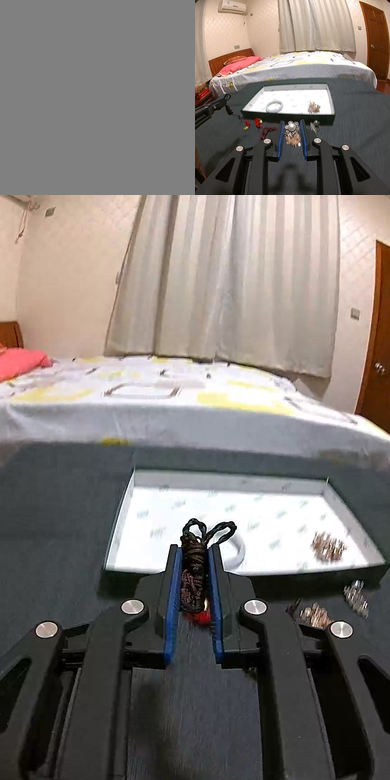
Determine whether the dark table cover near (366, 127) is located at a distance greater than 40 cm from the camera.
no
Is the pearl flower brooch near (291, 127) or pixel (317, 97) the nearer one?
the pearl flower brooch near (291, 127)
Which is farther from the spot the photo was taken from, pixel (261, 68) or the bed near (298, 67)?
pixel (261, 68)
